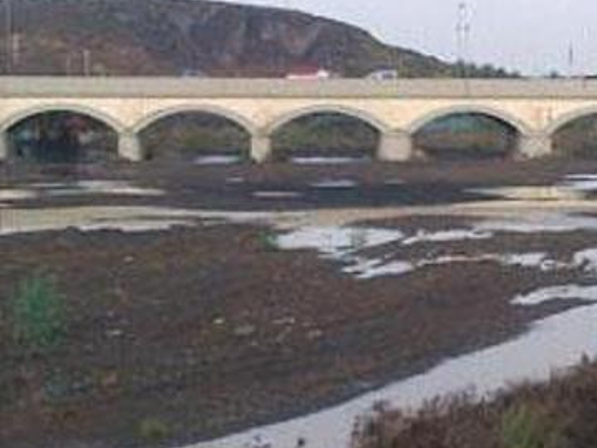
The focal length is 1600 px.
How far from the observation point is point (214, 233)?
39.4m

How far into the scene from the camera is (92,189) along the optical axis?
182 feet

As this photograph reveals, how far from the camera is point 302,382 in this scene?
20667 mm

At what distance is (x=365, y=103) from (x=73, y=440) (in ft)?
177

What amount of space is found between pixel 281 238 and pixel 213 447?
22.0 meters

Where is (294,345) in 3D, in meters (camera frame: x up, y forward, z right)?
(-1.77, 23.27, -0.06)

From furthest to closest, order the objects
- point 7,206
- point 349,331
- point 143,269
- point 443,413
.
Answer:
point 7,206 > point 143,269 > point 349,331 > point 443,413

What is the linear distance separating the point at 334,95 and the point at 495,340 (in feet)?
154

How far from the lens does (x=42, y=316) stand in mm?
23202

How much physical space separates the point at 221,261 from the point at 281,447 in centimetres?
1644

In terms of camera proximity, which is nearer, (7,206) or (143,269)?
(143,269)

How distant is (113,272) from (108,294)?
3.02 m

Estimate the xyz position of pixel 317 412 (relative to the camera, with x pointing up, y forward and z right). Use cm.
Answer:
(-223, 1894, 22)

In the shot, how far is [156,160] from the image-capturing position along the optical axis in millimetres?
73886

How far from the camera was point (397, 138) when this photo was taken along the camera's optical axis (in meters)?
71.4

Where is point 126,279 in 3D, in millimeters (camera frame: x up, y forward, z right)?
(-1047, 30268, -3209)

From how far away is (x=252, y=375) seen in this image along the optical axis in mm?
21076

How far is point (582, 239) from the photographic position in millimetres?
39246

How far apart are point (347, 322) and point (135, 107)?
45.4 metres

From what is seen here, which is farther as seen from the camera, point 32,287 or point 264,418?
point 32,287

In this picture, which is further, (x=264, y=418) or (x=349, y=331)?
(x=349, y=331)

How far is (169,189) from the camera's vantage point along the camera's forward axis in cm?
5558

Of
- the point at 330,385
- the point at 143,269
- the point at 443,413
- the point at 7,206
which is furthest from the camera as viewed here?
the point at 7,206
